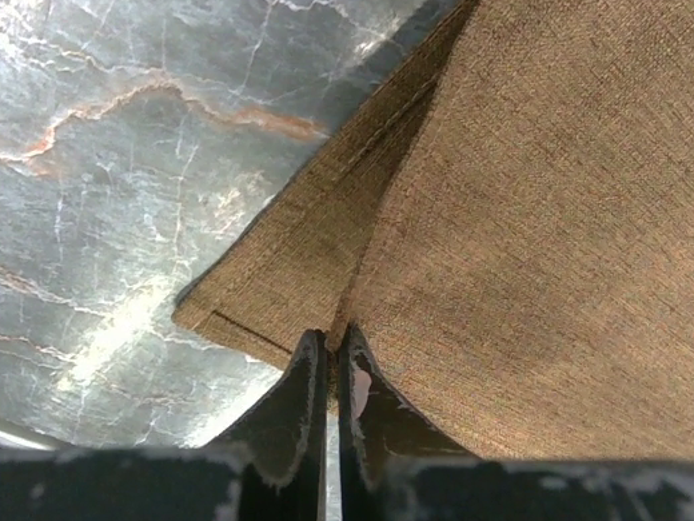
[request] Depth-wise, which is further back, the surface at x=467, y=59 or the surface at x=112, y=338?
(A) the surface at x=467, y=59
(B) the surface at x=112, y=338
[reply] B
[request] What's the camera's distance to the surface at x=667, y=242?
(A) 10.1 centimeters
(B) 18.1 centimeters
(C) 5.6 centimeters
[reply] B
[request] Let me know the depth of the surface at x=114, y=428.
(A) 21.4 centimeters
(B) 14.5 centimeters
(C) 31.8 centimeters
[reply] A
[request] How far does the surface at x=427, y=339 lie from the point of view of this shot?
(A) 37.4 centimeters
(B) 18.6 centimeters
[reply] B
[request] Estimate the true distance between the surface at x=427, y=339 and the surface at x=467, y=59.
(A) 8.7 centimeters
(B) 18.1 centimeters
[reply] A
